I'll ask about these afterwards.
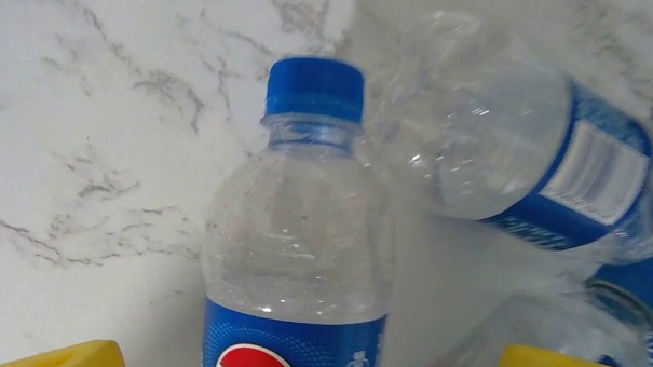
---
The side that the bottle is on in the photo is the right.
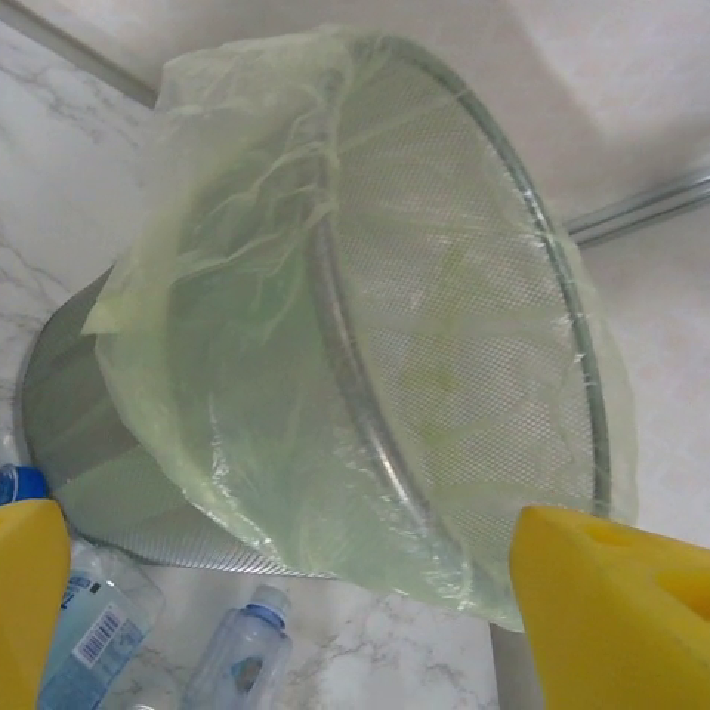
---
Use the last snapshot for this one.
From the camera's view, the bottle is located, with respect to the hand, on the left.
